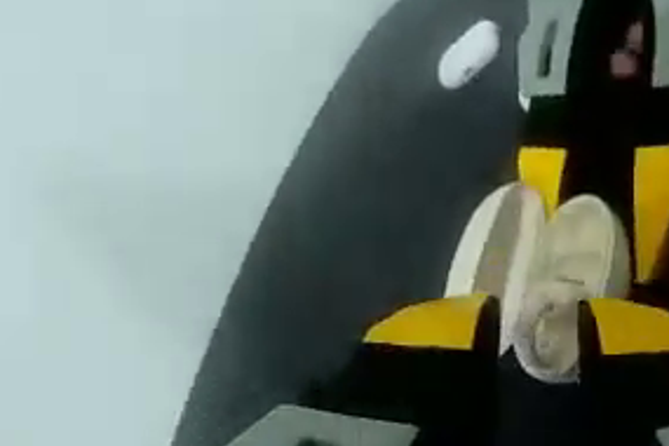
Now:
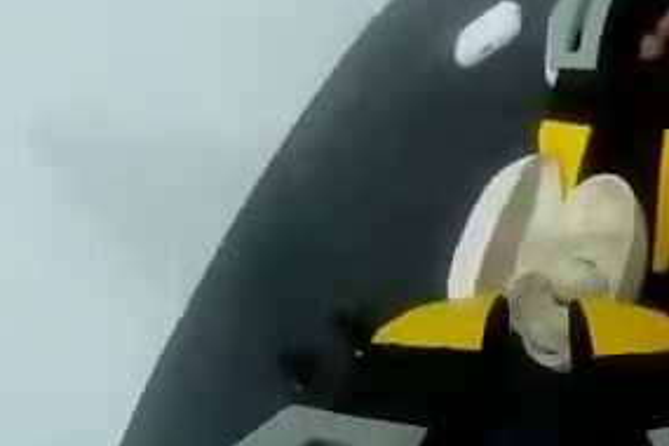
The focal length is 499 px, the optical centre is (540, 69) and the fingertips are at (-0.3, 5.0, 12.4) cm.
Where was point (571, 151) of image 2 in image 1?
[549, 175]
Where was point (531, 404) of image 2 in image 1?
[535, 405]
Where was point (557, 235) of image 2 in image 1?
[541, 257]
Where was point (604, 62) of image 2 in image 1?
[573, 85]
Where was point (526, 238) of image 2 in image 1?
[513, 262]
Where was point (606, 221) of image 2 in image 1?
[587, 241]
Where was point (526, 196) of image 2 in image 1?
[510, 222]
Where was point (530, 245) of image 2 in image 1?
[517, 269]
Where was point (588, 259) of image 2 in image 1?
[572, 278]
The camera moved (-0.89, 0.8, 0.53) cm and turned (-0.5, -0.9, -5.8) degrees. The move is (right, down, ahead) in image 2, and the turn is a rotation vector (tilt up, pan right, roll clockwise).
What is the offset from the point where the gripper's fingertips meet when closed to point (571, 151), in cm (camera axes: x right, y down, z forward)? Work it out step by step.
Same point in image 1: (549, 175)
Lens distortion: small
With the camera's turn undone = (549, 175) rotated by (0.5, 0.9, 5.8) degrees = (546, 171)
Disparity in x = 546 - 571 = -25 px
Pixels from centre = 546 - 540 = 6 px
Depth = (focal length * move right - pixels from centre * move ahead) / disparity = (499 * (-0.89) - 6 * 0.53) / (-25) = (-444.11 - 3.18) / (-25) = -447.29 / (-25) = 17.9 cm
Right of the camera = (x - centre x) * depth / focal length = (571 - 540) * 17.9 / 499 = 1.1 cm
Down from the camera = (y - centre y) * depth / focal length = (151 - 69) * 17.9 / 499 = 2.9 cm
Offset = (right, down, depth) - fingertips = (1.1, 2.9, 17.9) - (-0.3, 5.0, 12.4) = (1.4, -2.1, 5.5) cm
Between the fingers? no
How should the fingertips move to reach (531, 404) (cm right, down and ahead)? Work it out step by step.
Same point in image 1: (535, 405)
Lens distortion: too large to triangulate
Depth ≈ 14.3 cm
Right of the camera ≈ -0.3 cm
Down from the camera ≈ 11.5 cm
Offset = (right, down, depth) - fingertips = (-0.3, 11.5, 14.3) - (-0.3, 5.0, 12.4) = (0.0, 6.5, 1.9) cm
Between the fingers? no
